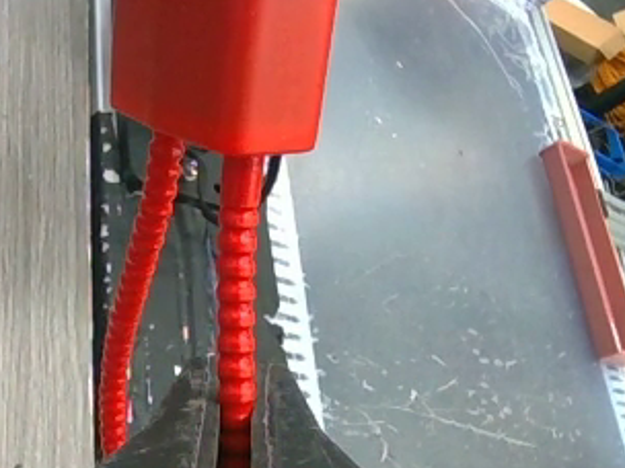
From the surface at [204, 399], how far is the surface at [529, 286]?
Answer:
22.1 inches
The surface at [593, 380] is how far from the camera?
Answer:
25.7 inches
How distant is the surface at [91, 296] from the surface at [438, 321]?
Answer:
10.2 inches
